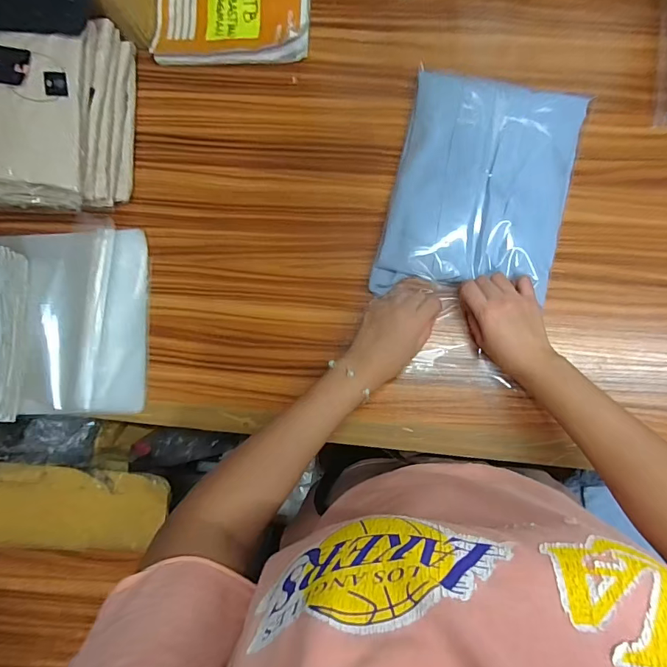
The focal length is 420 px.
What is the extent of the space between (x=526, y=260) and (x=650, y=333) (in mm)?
176

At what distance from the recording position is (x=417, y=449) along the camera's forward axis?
1.594 feet

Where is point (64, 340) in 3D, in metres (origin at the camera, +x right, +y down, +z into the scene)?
(-0.314, 0.010, 0.529)

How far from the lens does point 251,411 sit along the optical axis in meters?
0.525

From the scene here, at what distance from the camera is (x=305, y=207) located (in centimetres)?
55.0

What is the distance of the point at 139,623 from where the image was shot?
23.0 cm

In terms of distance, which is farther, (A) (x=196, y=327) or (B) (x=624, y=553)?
(A) (x=196, y=327)

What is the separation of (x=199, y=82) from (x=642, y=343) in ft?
2.141

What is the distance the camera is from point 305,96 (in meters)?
0.562

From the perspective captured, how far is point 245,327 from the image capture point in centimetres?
53.9

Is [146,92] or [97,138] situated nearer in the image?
[97,138]

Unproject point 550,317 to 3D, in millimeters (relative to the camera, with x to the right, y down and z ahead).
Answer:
(261, -18, 473)

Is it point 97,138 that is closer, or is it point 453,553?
point 453,553

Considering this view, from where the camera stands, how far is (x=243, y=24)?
1.906ft

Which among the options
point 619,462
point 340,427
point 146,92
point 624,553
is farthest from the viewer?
point 146,92

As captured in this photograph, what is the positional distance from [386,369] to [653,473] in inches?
10.35

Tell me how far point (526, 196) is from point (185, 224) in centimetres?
42.9

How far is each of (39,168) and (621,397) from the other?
2.324 feet

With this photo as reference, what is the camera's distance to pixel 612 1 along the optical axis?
50.4cm

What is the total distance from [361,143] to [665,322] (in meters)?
0.438

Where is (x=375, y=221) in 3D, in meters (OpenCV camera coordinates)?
(0.056, -0.139, 0.524)

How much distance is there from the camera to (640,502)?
0.317m

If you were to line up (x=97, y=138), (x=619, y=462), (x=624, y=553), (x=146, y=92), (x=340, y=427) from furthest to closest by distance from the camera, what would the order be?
(x=146, y=92), (x=97, y=138), (x=340, y=427), (x=619, y=462), (x=624, y=553)
